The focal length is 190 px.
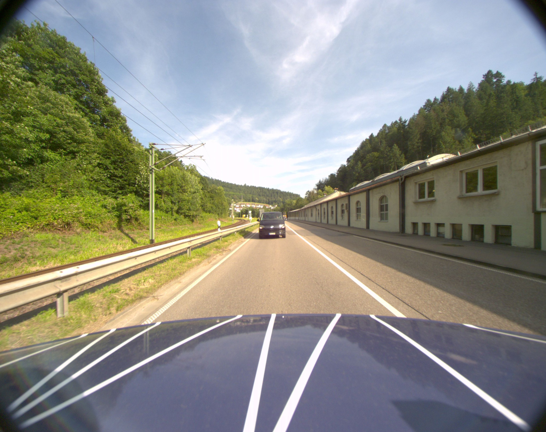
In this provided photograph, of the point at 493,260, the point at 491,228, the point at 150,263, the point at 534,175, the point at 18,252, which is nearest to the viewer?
the point at 150,263

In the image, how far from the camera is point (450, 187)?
9.98 m

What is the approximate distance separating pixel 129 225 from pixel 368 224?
82.0 feet

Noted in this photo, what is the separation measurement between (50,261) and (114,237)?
7610mm

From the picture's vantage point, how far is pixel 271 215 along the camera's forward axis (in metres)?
14.2

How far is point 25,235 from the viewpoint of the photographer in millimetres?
11285

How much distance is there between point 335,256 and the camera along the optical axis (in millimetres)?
7670

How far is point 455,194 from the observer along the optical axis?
974 cm

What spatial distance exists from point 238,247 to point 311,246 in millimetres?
4057

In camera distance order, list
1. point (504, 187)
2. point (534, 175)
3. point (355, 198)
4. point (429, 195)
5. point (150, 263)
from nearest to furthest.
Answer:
point (150, 263), point (534, 175), point (504, 187), point (429, 195), point (355, 198)

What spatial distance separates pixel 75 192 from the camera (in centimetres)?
1965

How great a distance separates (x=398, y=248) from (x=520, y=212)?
13.6 feet

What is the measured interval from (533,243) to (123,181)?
38.6 meters

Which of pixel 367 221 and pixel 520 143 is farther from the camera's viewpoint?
pixel 367 221

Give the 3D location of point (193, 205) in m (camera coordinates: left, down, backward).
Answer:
(15.46, -2.40, -36.98)

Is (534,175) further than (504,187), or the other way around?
(504,187)

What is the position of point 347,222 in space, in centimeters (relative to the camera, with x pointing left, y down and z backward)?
(-937, 48, -2448)

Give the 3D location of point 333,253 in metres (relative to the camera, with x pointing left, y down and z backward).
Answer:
(-2.59, 1.54, -8.36)

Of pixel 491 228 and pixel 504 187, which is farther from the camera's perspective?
pixel 491 228

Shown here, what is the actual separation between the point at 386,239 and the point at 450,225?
3.04 metres

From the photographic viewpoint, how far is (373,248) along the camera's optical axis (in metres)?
9.19

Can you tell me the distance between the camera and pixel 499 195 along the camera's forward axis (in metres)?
7.80

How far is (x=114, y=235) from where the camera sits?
17082 millimetres
